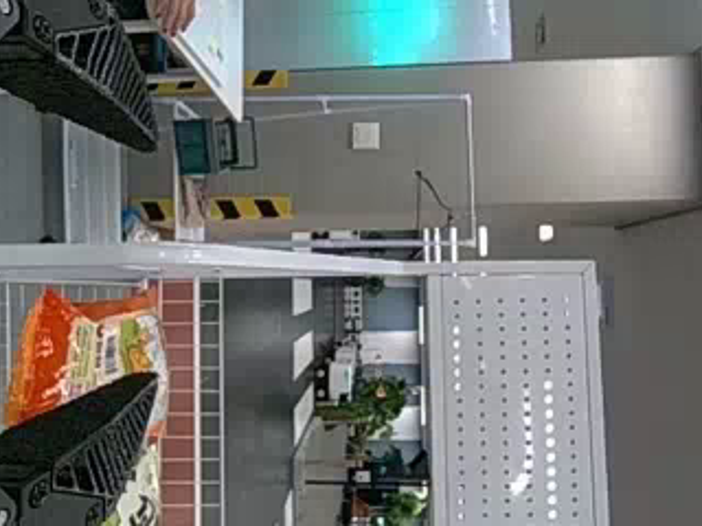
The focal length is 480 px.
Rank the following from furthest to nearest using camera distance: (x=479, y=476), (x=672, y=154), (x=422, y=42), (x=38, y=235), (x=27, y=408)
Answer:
(x=422, y=42), (x=672, y=154), (x=38, y=235), (x=479, y=476), (x=27, y=408)

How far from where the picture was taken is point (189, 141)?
1.75 meters

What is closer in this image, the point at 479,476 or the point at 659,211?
the point at 479,476

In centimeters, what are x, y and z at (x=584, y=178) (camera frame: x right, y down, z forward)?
(105.1, -38.1, 214.8)

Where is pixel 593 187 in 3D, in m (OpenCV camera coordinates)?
(1.089, -0.341, 2.145)

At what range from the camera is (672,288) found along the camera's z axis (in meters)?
2.41

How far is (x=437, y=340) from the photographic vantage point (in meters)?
0.55

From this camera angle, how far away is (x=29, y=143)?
5.417 feet

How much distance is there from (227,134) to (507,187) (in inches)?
49.23

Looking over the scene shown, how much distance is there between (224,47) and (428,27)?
1.51 metres

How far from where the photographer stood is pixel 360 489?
690.4cm

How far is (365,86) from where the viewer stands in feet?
7.35

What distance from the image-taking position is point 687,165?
6.967ft

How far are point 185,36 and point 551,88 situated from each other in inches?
68.46

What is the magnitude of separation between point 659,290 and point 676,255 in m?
0.24

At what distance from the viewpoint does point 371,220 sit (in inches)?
92.77

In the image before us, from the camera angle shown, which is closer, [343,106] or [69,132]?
[69,132]

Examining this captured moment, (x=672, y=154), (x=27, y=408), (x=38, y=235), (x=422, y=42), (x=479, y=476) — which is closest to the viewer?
(x=27, y=408)

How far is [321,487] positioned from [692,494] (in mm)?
4902

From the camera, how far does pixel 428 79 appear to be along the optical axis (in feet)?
7.29

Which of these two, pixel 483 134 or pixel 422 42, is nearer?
pixel 483 134

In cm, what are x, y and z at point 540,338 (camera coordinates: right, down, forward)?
(21.6, 8.7, 54.6)

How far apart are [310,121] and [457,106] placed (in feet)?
2.26
